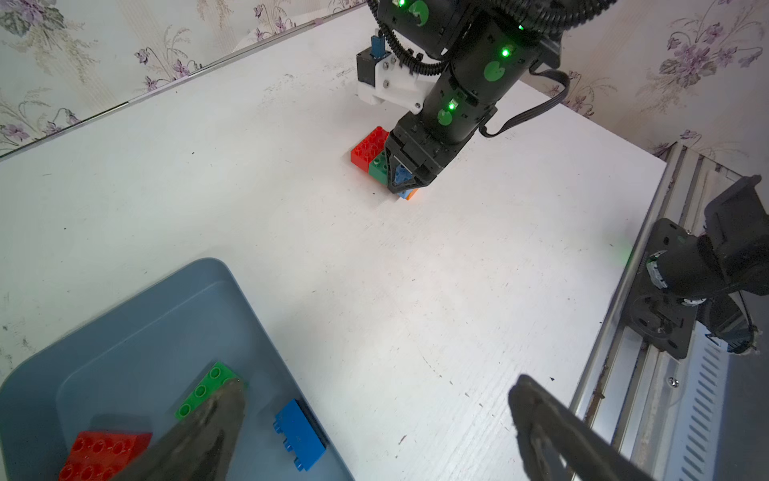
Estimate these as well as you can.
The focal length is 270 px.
Query: In the camera image, which side of the blue brick seen at 299,435 is the gripper on: left or right? Format: JSON
Result: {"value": "right"}
Query: Is the grey-blue tray seen at 167,299 offset to the left relative to the end effector? Format: JSON
Result: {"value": true}
Query: can you tell me if the blue brick seen at 299,435 is down or up from the grey-blue tray seen at 167,299 in the picture? Format: JSON
Result: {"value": "down"}
Query: Assess: does a 0.1 m forward motion of the gripper leave the fingertips short of the blue brick seen at 299,435? Format: JSON
Result: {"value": false}
